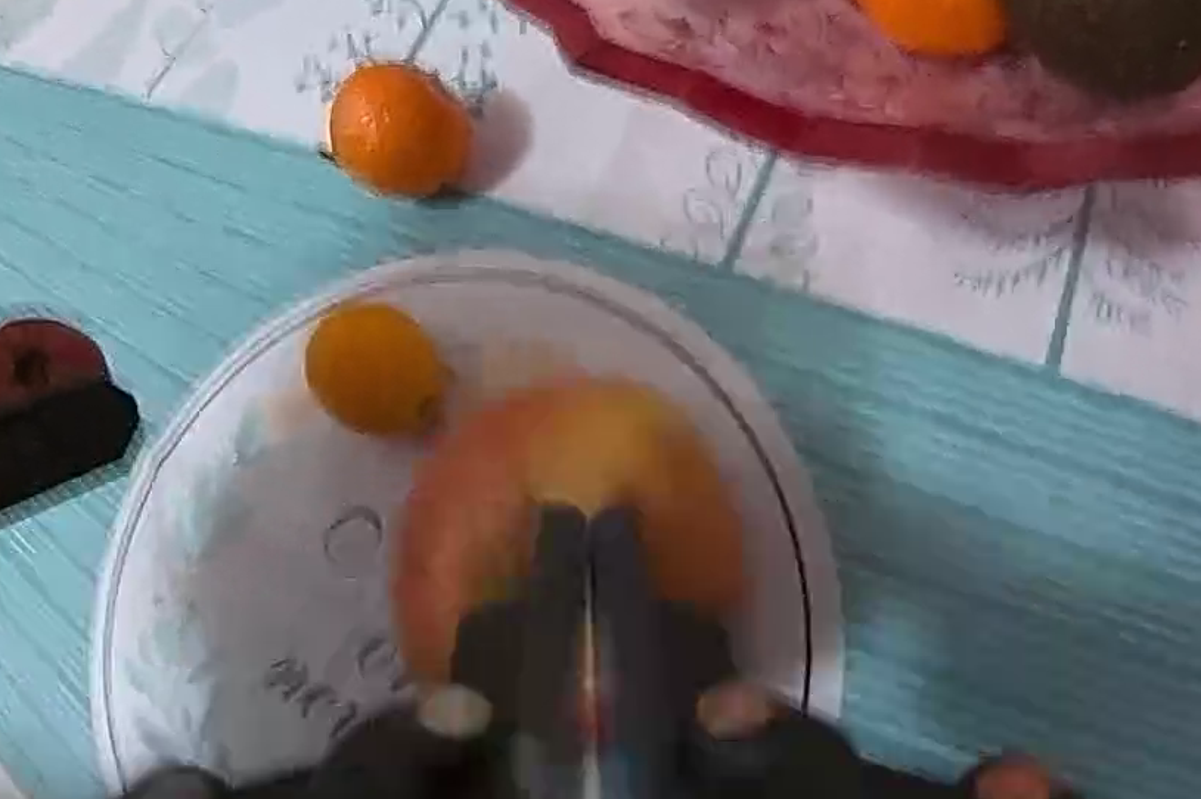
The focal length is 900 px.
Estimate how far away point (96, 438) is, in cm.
14.0
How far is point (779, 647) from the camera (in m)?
0.172
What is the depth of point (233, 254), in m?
0.274
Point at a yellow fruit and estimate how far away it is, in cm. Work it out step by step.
Position in the image: (375, 367)
Edge pixels: (376, 302), (376, 435)
Apparent size = 435 - 302 = 133 px
Actual size: about 3.2 cm
Depth = focal length * actual size / apparent size = 900 * 3.2 / 133 = 21.7 cm
